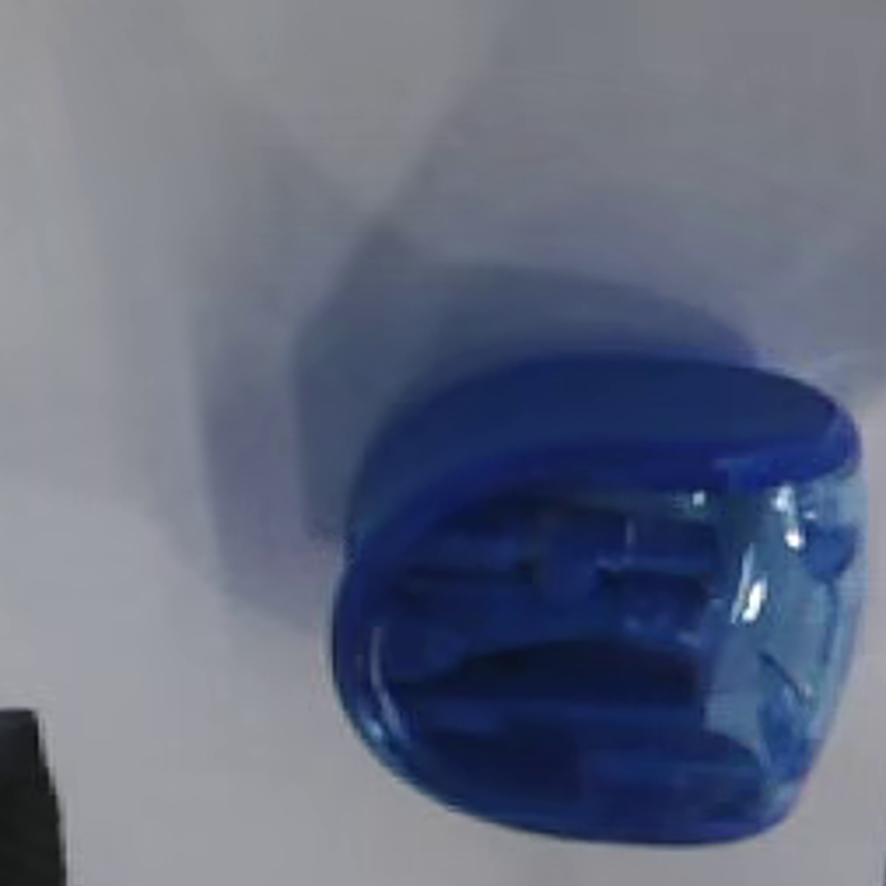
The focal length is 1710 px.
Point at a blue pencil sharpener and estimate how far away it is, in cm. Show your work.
Location: (604, 572)
Endpoints: (337, 600), (859, 600)
Apparent span = 859 - 337 = 522 px
Actual span: about 4.0 cm
Distance = focal length * actual span / apparent span = 1710 * 4.0 / 522 = 13.1 cm
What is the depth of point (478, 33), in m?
0.125
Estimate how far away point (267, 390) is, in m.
0.137
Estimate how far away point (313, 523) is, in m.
0.143
